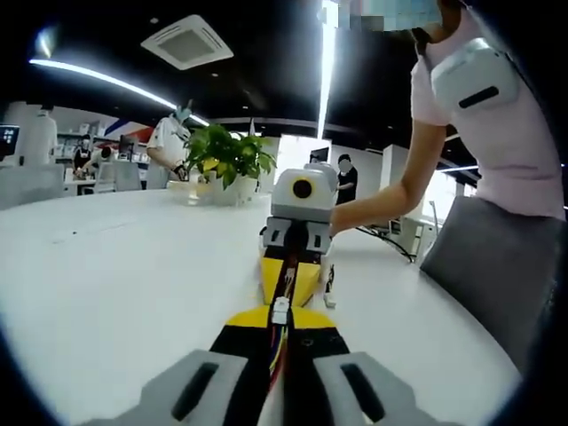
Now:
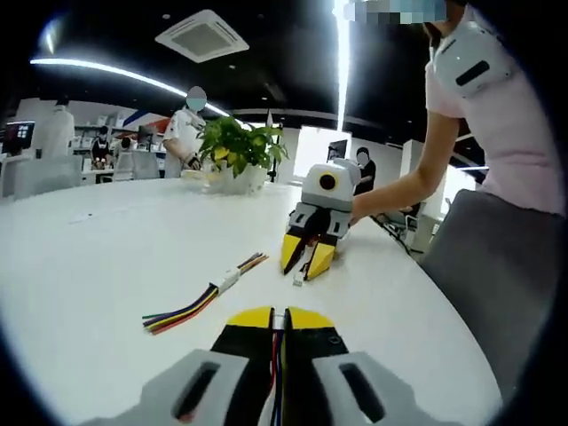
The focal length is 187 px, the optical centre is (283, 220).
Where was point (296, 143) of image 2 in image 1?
[277, 152]
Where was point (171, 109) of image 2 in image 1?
[153, 118]
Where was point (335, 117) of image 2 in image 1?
[315, 125]
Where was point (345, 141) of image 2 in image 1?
[327, 149]
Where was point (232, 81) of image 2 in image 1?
[214, 89]
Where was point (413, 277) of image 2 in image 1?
[421, 282]
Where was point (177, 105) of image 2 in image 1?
[158, 114]
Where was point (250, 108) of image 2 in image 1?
[230, 117]
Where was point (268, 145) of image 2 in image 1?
[258, 155]
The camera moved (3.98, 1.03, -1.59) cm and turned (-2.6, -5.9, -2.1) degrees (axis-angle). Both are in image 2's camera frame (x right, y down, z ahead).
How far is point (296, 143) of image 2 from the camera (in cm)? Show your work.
Match in image 1: (277, 152)
Lens distortion: small
Without the rotation = (277, 152) rotated by (2.6, 5.9, 2.1) degrees = (299, 142)
Disparity in x = 299 - 296 = 3 px, too small to triangulate
Estimated depth: about 521.3 cm
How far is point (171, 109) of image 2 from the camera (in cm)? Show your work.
Match in image 1: (153, 118)
Lens distortion: too large to triangulate
Estimated depth: about 432.2 cm
